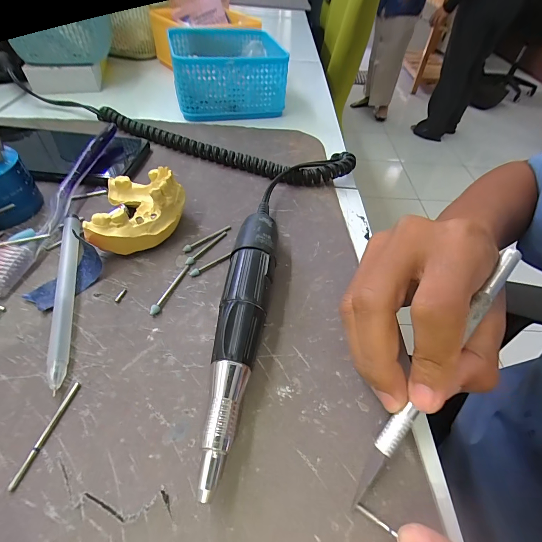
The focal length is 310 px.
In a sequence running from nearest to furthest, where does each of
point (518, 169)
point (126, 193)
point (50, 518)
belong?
point (50, 518) < point (126, 193) < point (518, 169)

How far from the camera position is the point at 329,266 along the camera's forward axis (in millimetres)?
215

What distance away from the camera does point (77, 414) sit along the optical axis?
142mm

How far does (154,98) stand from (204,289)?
0.390 meters

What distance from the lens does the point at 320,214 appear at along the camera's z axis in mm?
253

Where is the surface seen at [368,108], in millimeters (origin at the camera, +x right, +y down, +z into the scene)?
(779, -1308, 2455)

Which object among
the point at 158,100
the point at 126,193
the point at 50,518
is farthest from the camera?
the point at 158,100

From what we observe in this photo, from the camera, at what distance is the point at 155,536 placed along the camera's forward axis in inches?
4.55

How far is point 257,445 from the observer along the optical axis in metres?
0.138

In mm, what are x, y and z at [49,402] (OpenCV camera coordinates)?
(-105, 62, 145)

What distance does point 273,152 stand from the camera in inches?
12.71

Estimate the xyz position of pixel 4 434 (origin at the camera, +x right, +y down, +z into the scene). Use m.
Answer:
(-0.118, 0.072, 0.135)

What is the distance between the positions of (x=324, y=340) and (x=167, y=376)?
0.286 feet

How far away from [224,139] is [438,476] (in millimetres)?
332

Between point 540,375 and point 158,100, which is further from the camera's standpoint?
point 158,100

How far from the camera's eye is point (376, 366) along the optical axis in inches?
5.20

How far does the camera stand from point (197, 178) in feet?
0.925

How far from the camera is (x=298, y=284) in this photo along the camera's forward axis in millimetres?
203

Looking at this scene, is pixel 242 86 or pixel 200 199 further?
pixel 242 86

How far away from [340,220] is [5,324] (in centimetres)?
23.1

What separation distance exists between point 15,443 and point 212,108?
348 mm

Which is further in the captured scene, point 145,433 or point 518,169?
point 518,169

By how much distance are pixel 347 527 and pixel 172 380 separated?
9.9 centimetres
